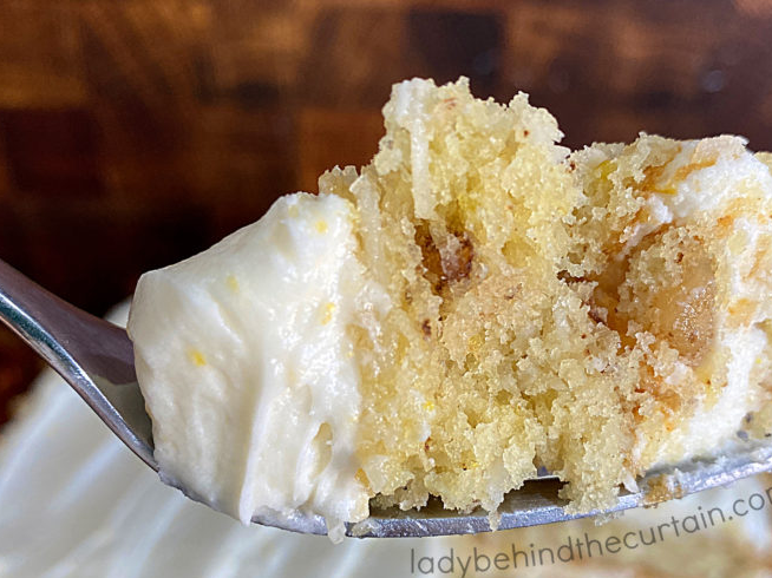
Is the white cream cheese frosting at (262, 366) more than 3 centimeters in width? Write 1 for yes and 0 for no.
0
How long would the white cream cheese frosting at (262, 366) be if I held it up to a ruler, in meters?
Roughly 0.028 meters.
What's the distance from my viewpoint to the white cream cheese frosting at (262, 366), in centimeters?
I'd say 10.1 centimeters.
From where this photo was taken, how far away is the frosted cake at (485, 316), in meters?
Somewhere near 0.104 meters.
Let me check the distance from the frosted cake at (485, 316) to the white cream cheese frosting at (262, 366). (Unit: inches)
About 0.8 inches, straight-line.
